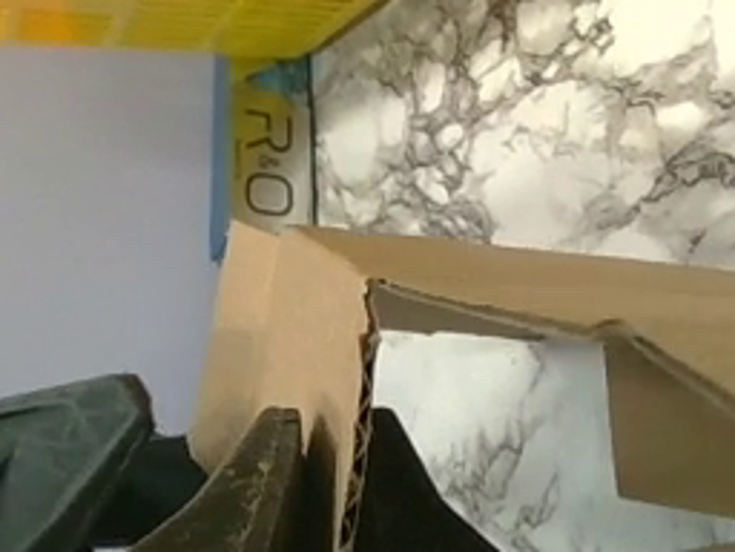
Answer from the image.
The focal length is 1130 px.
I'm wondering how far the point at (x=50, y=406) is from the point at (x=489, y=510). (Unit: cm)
20.1
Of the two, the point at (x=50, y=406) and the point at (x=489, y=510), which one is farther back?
point at (x=489, y=510)
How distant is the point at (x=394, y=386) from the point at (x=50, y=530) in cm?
27.6
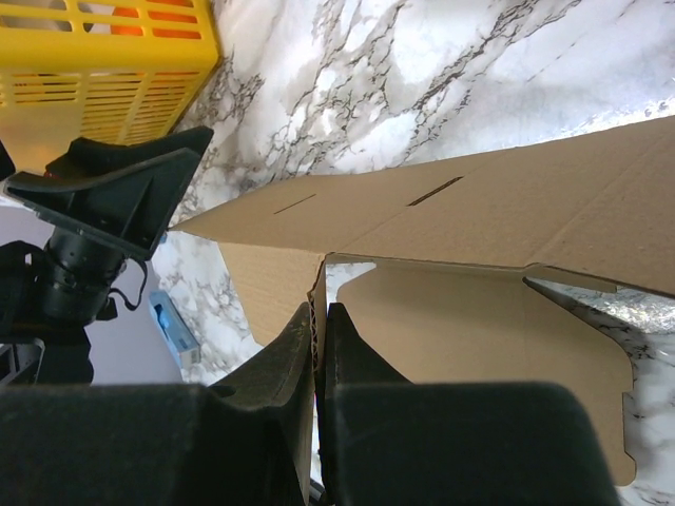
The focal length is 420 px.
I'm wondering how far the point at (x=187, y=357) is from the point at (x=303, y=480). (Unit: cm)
63.9
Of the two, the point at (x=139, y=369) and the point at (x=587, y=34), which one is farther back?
point at (x=139, y=369)
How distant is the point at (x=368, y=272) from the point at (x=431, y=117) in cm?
11.4
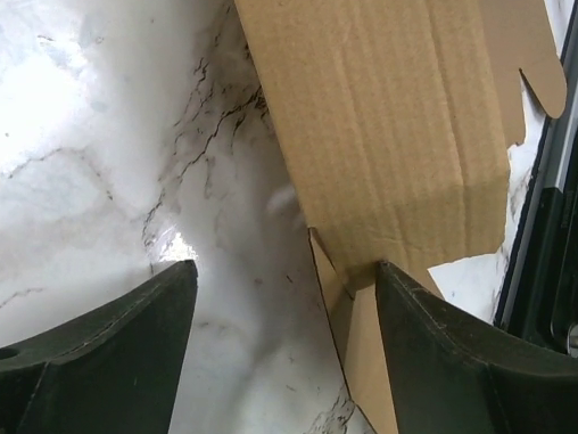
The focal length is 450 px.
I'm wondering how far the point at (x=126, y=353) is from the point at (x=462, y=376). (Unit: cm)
6.6
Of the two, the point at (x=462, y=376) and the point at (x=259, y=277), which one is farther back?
point at (x=259, y=277)
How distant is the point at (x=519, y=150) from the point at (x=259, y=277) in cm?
21.9
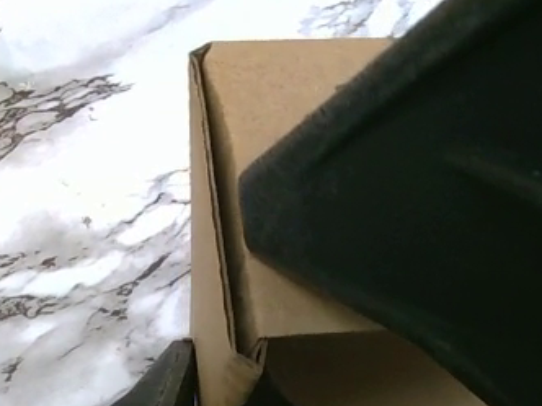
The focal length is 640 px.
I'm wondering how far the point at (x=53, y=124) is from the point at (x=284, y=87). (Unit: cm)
14.6
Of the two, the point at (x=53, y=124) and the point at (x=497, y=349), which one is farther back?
point at (x=53, y=124)
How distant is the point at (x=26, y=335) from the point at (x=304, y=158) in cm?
14.5
